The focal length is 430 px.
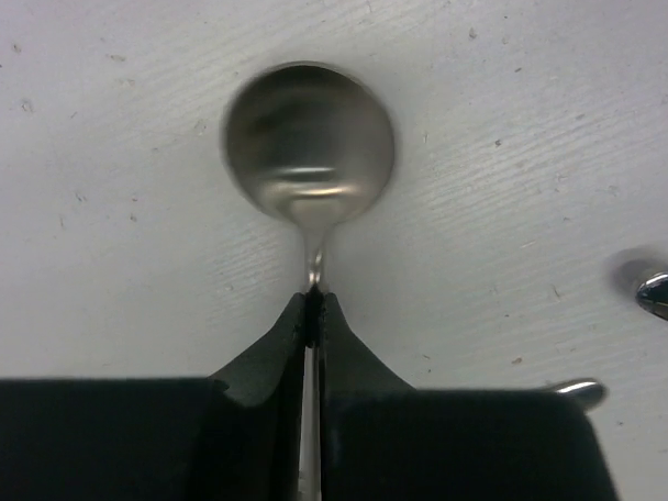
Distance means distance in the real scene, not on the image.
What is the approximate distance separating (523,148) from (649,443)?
0.134 metres

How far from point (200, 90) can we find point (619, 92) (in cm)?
12.1

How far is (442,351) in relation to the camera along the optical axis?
15.7 centimetres

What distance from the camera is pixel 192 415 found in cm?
4.6

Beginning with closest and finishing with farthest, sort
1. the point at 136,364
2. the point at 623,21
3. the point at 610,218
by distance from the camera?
the point at 623,21 → the point at 610,218 → the point at 136,364

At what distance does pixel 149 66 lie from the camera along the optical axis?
0.409 ft

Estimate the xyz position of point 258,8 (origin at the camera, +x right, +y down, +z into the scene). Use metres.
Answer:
(-0.021, -0.067, 0.118)

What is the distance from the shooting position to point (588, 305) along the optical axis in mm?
147

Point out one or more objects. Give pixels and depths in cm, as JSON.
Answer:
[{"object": "table", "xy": [526, 117], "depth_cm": 12.5}, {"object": "silver spoon", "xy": [308, 145], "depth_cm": 12.3}]

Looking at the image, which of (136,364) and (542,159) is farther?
(136,364)

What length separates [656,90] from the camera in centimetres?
12.0

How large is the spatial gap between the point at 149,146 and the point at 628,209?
0.152 metres

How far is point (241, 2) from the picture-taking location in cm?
11.7

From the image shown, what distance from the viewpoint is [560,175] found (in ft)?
0.428

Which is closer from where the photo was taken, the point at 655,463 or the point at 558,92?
the point at 558,92

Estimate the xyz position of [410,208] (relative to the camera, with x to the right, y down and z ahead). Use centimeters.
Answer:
(2.4, -1.4, 13.7)

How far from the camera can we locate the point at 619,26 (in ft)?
0.376
